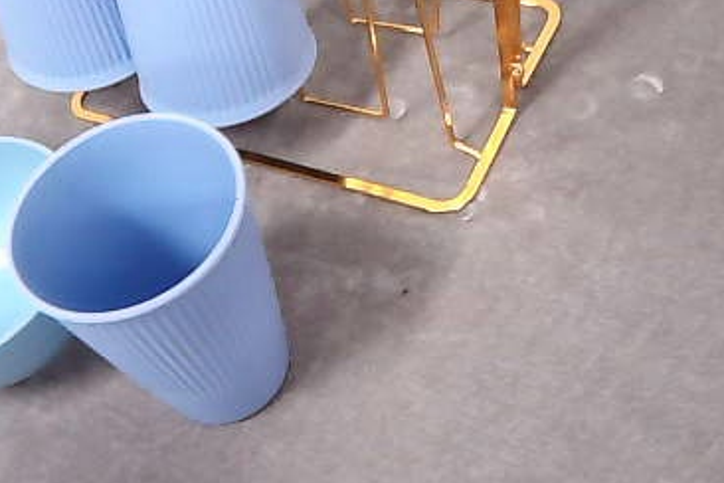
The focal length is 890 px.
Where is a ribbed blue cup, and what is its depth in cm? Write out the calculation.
Pixel: (137, 242)
Endpoints: (104, 126), (179, 411)
Apparent size = √((179 - 104)² + (411 - 126)²) = 295 px
Actual size ≈ 10.7 cm
Distance from the camera = focal length × actual size / apparent size = 890 × 10.7 / 295 = 32.3 cm
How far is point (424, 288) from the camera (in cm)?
36.7
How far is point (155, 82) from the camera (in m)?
0.381
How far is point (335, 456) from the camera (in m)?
0.341
